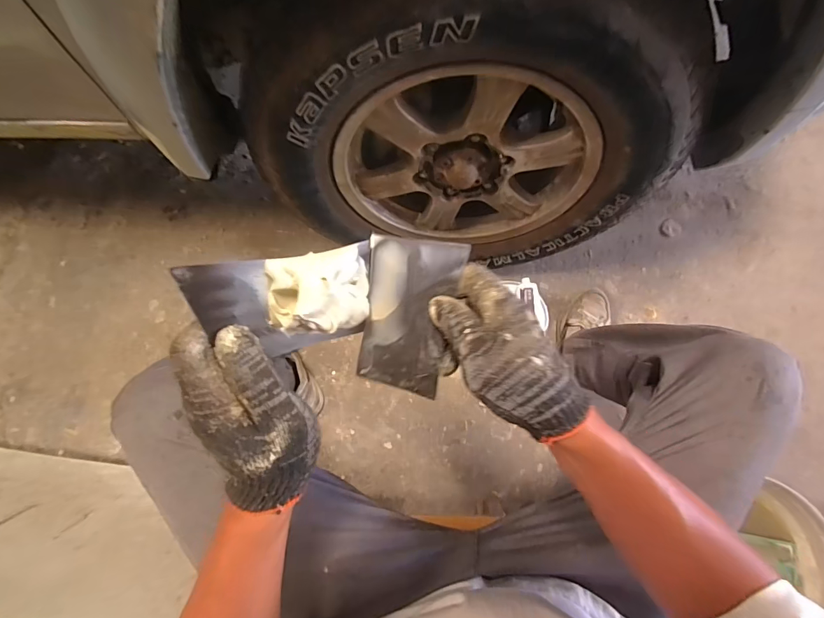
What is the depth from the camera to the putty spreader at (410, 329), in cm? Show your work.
Edges: (421, 240), (404, 390)
True size parallel to the image plane: about 11.6 cm
Apparent size = sqrt((421 - 404)^2 + (390 - 240)^2) = 151 px
Focal length: about 410 px
Depth = focal length * true size / apparent size = 410 * 11.6 / 151 = 31.5 cm
